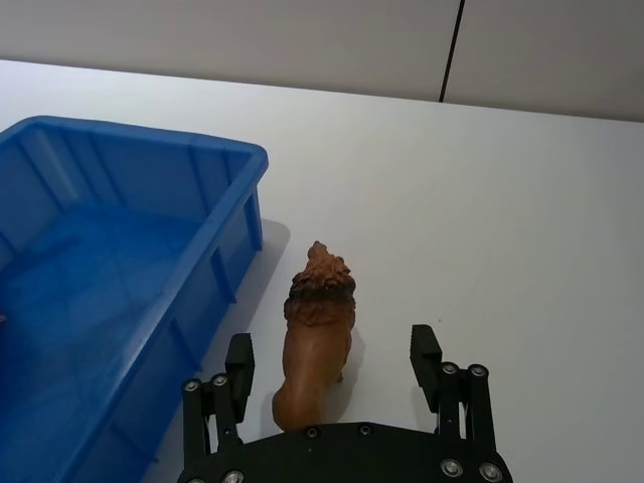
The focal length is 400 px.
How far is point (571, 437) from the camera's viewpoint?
0.191 meters

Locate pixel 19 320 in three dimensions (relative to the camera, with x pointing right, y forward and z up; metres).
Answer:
(-0.179, 0.234, -0.047)

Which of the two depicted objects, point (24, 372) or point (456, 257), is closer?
point (24, 372)

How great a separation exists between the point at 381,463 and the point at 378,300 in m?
0.151

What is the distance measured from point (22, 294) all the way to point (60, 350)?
0.057m

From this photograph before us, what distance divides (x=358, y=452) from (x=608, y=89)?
45.8 centimetres

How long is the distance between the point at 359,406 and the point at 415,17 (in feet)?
1.212

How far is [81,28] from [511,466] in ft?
1.987

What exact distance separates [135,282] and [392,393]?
0.574 ft

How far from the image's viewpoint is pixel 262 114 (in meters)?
0.418

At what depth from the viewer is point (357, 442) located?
4.24 inches

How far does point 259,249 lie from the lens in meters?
0.277

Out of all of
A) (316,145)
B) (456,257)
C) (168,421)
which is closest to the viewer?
(168,421)

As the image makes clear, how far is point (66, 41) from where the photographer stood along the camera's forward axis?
0.495 metres

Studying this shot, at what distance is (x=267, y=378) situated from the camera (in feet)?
0.703

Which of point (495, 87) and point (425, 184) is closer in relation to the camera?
point (425, 184)

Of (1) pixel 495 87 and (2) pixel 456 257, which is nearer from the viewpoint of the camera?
(2) pixel 456 257

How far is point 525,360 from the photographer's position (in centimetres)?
21.9

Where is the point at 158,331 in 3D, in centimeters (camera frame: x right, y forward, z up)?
(-6.4, 15.7, -3.6)

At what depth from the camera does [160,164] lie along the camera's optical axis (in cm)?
26.7

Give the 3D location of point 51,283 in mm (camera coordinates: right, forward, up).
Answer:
(-174, 255, -27)

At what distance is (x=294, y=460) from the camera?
10.3cm

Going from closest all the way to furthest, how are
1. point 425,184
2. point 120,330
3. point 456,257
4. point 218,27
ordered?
point 120,330, point 456,257, point 425,184, point 218,27
